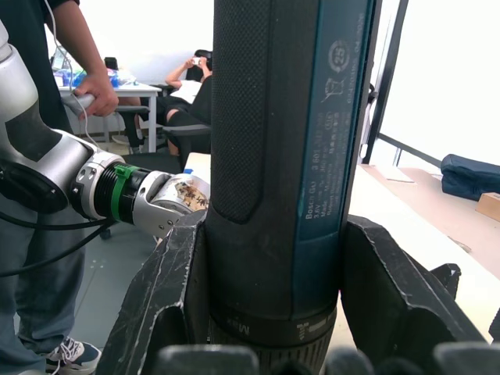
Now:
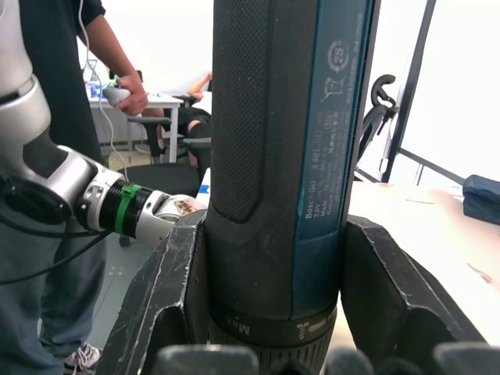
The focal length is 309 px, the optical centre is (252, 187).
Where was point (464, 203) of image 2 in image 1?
[442, 181]
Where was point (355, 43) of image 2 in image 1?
on the gripper
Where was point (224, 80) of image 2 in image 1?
on the gripper
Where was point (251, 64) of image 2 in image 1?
on the gripper
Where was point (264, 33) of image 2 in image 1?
on the gripper
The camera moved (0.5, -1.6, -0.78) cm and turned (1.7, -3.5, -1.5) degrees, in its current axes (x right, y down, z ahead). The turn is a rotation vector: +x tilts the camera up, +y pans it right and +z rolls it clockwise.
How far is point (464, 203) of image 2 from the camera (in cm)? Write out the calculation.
In image 1: (442, 181)
Lens distortion: small
With the camera's turn undone = (442, 181) rotated by (-1.7, 3.5, 1.5) degrees = (469, 196)
Parallax in y = 196 − 203 = -7 px, too small to triangulate
Estimated depth ≈ 62.2 cm
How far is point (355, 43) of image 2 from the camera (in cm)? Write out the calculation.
In image 1: it moves with the camera, so can't triangulate
Estimated depth ≈ 6.0 cm
